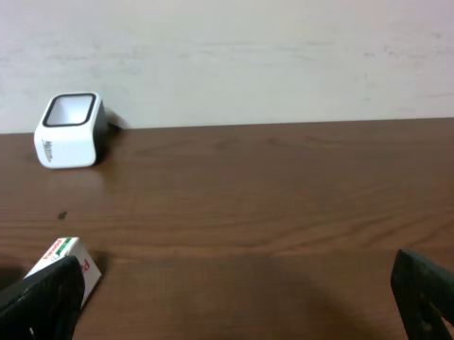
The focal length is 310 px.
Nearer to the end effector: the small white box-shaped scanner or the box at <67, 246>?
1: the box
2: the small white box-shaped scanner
1
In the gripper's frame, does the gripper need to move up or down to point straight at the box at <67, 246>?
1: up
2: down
2
